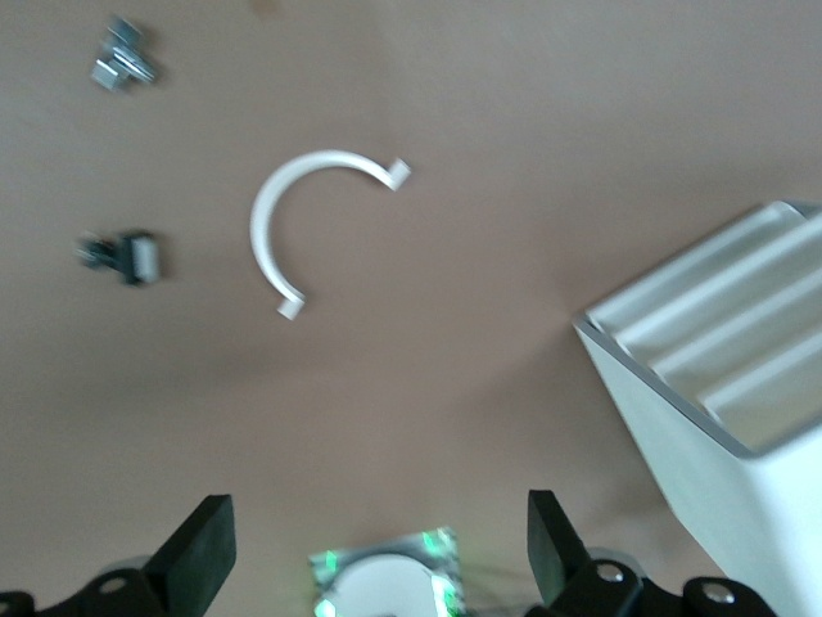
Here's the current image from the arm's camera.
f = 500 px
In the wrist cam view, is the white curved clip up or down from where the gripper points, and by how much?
184 mm up in the wrist view.
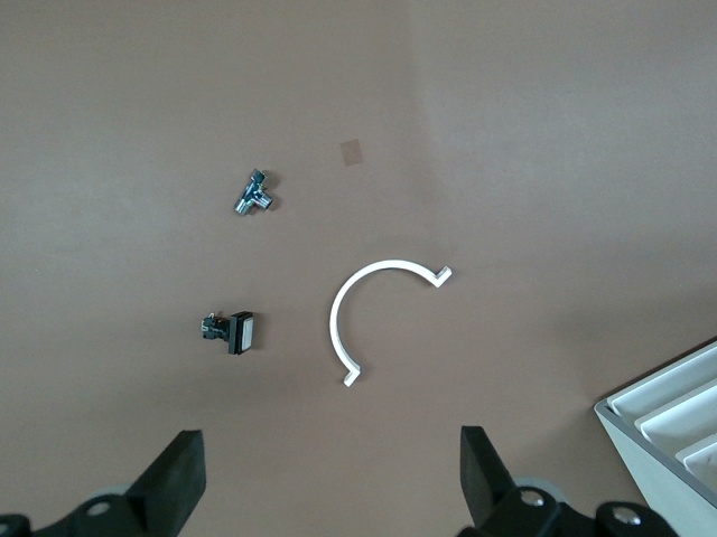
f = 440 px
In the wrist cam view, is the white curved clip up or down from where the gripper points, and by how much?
41 mm up in the wrist view.
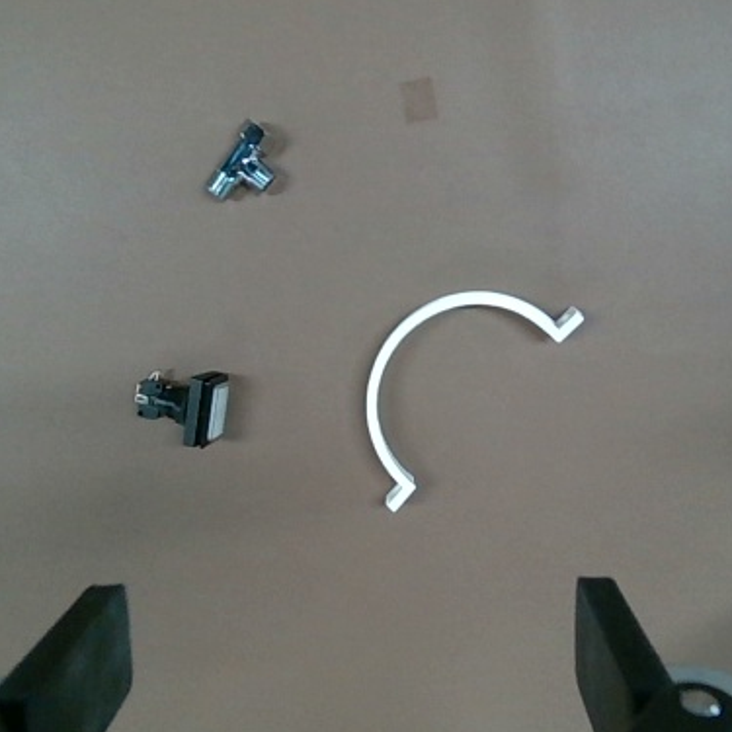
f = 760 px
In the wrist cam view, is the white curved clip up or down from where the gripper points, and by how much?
38 mm up in the wrist view.
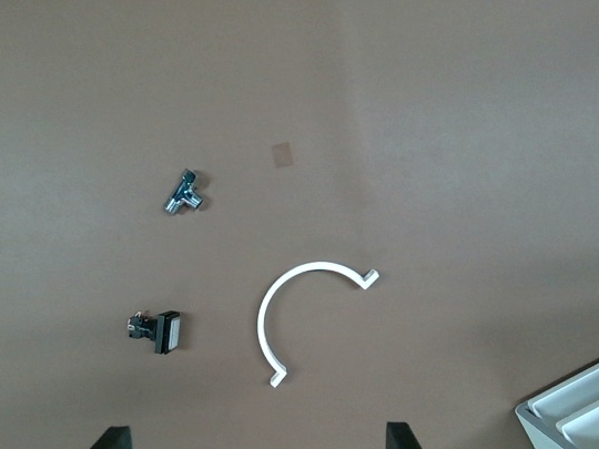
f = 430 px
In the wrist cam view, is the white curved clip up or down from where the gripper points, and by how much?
14 mm up in the wrist view.
